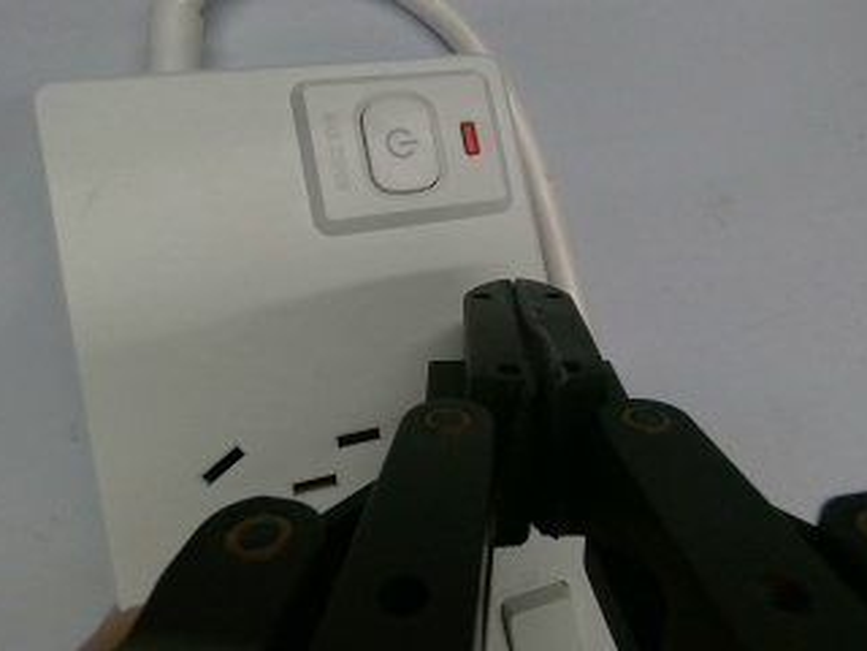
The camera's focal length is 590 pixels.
Operator: How far from the camera would you say the small red light seen at (470, 131) is (centimetres)?
Robot: 11.5 centimetres
Operator: Ignore everything else; how wide is the push switch seen at (396, 123) (centimetres)?
Robot: 1.3 centimetres
Operator: Length of the push switch seen at (396, 123) (longest side) (centimetres)?
Robot: 1.8 centimetres
Operator: Could you work out the distance between the small red light seen at (470, 131) and the push switch seen at (396, 123) (centimetres)?
Robot: 1.4 centimetres
